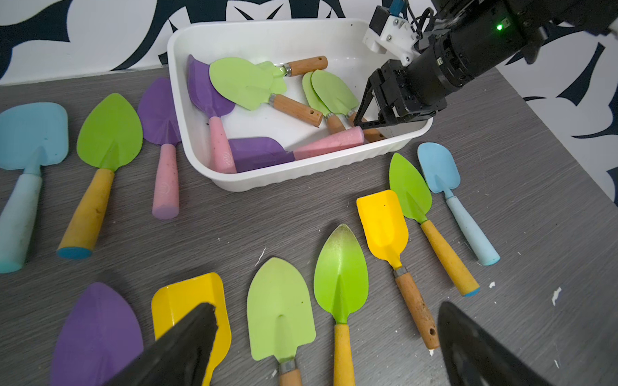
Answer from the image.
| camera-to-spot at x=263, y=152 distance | 33.8 centimetres |
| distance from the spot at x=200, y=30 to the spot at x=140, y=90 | 12.8 centimetres |
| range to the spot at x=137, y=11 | 34.9 centimetres |
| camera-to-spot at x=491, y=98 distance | 50.3 centimetres |
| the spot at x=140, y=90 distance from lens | 36.6 centimetres |
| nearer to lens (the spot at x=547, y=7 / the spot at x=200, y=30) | the spot at x=547, y=7 |
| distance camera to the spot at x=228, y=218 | 30.9 centimetres |
